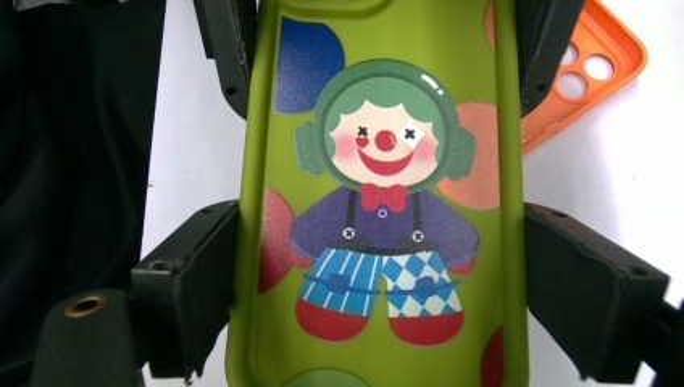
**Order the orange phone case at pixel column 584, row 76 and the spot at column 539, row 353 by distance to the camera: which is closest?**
the spot at column 539, row 353

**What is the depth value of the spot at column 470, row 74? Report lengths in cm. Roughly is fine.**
8 centimetres

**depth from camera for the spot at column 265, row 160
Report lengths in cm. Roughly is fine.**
8 centimetres

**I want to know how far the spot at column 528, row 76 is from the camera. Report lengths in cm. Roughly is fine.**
8 centimetres

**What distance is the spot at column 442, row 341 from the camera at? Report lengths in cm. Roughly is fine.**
8 centimetres

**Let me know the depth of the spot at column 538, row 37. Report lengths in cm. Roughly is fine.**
9 centimetres

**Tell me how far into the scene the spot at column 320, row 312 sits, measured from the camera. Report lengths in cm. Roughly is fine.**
8 centimetres

